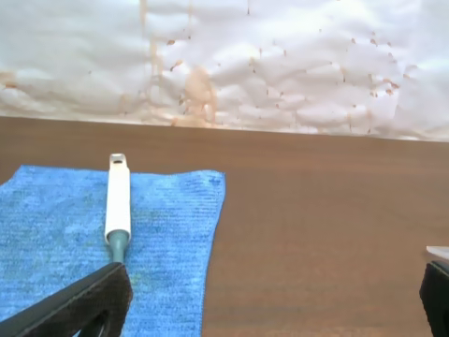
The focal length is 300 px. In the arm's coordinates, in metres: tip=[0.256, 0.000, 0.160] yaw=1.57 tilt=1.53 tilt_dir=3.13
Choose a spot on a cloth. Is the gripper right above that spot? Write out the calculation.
Cloth: pixel (41, 246)
Where the gripper would land: below the image
Offset right in the image ≈ -0.235 m
Offset up in the image ≈ 0.153 m
Image right, in the arm's axes = (cos(yaw), sin(yaw)) = (cos(1.57), sin(1.57)) = (0.001, 1.000)
Image up, in the arm's axes = (-sin(yaw), cos(yaw)) = (-1.000, 0.001)
Move = offset right × image right + offset up × image up = -0.235 × (0.001, 1.000) + 0.153 × (-1.000, 0.001) = (-0.153, -0.235) m
New position = tip + move = (0.256, 0.000) + (-0.153, -0.235) = (0.103, -0.235) m
Length of the move = √((-0.153)² + (-0.235)²) = 0.280 m
Lined up (within 0.02 m)? 0.280 ≥ 0.02, so no
